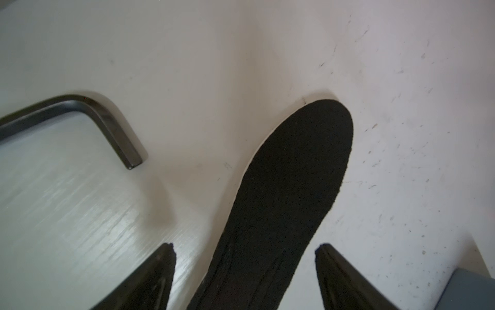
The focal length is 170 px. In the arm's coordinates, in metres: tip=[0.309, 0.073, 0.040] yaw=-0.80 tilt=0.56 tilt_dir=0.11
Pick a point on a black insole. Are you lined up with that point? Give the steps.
Black insole: at (289, 187)
Spot straight below the gripper: (233, 230)
Offset right in the picture ~ 0.045 m
Offset up in the picture ~ 0.025 m
Picture right, in the arm's axes = (cos(yaw), sin(yaw)) = (cos(-0.80), sin(-0.80)) = (0.697, -0.717)
Picture up, in the arm's axes = (-sin(yaw), cos(yaw)) = (0.717, 0.697)
Move = offset right * picture right + offset up * picture up = 0.045 * (0.697, -0.717) + 0.025 * (0.717, 0.697) = (0.049, -0.015) m
Goal = tip + move = (0.309, 0.073) + (0.049, -0.015) = (0.358, 0.058) m
Length of the move = sqrt(0.049**2 + (-0.015)**2) = 0.051 m
Lined up (within 0.02 m)? 0.051 >= 0.02, so no
